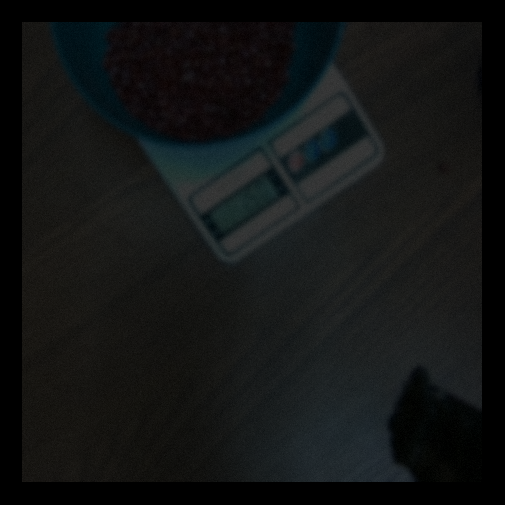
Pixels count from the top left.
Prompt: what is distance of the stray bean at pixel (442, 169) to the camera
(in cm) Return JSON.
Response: {"result_cm": 33.1}

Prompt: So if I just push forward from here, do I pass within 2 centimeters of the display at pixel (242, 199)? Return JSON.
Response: {"result": false}

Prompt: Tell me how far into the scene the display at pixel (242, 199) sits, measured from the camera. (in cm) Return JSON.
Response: {"result_cm": 32.2}

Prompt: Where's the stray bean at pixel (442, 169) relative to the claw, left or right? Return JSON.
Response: {"result": "right"}

